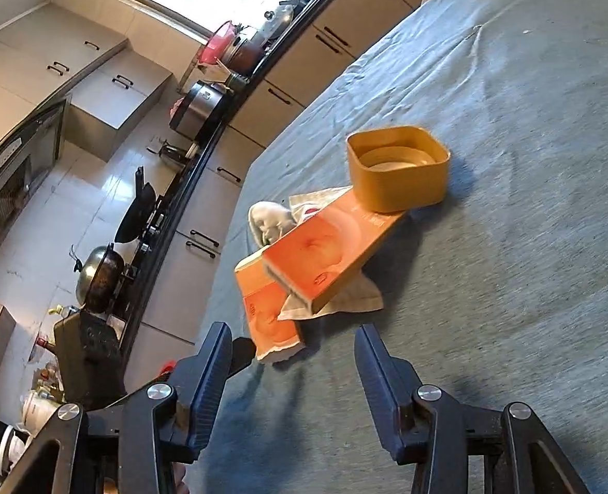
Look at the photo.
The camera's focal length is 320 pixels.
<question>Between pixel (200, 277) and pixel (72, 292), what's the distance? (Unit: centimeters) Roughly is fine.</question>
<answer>73</answer>
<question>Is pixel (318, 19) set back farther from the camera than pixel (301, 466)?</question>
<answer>yes</answer>
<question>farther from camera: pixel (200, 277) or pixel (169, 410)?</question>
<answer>pixel (200, 277)</answer>
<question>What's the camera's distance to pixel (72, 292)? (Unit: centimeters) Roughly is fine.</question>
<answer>122</answer>
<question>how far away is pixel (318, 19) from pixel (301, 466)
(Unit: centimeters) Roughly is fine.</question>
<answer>147</answer>
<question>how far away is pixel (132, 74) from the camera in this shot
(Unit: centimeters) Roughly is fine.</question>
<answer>161</answer>
